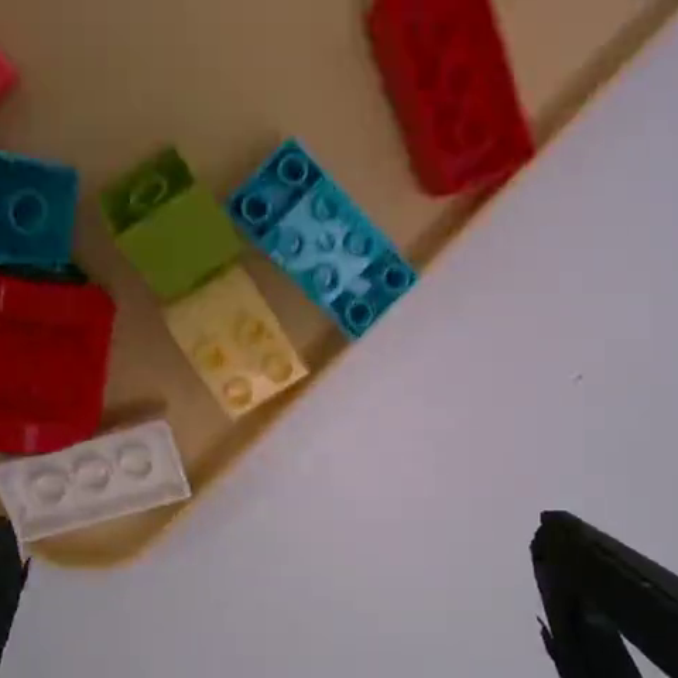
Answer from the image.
From the viewpoint of the camera, is the blue block seen at (322, 239) to the right or left of the green block seen at (174, 233)?
Options: right | left
right
Straight-line distance from the fingertips of the gripper to the pale yellow block seen at (235, 341): greater than 4.1 cm?
Options: Yes | No
Yes
Tell me whether the blue block seen at (322, 239) needs to go down or up in the image to reach the pale yellow block seen at (235, 341).
Options: down | up
down
Moving the gripper 5 cm ahead, are its fingertips carried past the green block seen at (174, 233)?
Options: No | Yes
No
In the image, going from the pale yellow block seen at (235, 341) to the green block seen at (174, 233), is the direction up or down?
Options: down | up
up
In the direction the gripper is pointing, would moving 6.4 cm leave the fingertips short of the blue block seen at (322, 239)?
Options: Yes | No
Yes
